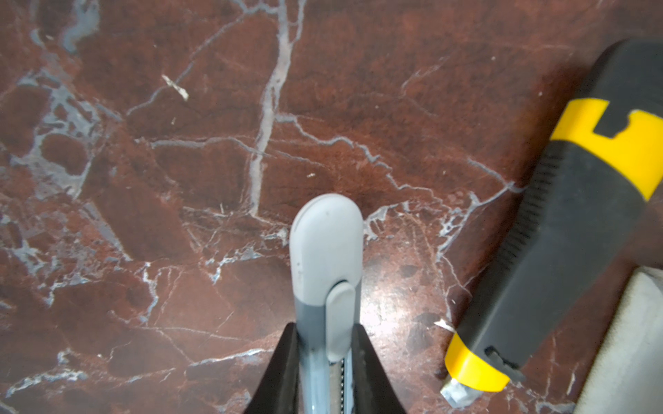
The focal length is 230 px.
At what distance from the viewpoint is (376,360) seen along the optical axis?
0.073 m

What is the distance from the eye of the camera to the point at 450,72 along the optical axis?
0.091m

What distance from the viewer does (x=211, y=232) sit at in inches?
4.26

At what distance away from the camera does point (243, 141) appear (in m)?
0.098

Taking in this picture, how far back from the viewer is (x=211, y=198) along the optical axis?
0.104 metres

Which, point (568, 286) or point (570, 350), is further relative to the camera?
point (570, 350)

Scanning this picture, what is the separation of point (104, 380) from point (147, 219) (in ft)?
0.329

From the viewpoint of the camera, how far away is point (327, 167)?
10.0 cm

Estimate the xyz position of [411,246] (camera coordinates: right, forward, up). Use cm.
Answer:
(3.8, 10.9, -1.8)

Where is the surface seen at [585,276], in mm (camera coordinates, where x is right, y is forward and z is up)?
(103, 93, -26)

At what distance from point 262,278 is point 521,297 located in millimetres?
115

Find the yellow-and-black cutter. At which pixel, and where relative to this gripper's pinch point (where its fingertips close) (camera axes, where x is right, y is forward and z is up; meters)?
(574,233), offset (0.093, -0.007, 0.041)

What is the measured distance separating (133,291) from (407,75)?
16.0cm

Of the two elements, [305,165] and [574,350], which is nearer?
[305,165]

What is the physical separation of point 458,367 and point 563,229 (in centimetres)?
7.4

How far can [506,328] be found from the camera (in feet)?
0.334

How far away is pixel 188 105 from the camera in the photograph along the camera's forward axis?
95mm
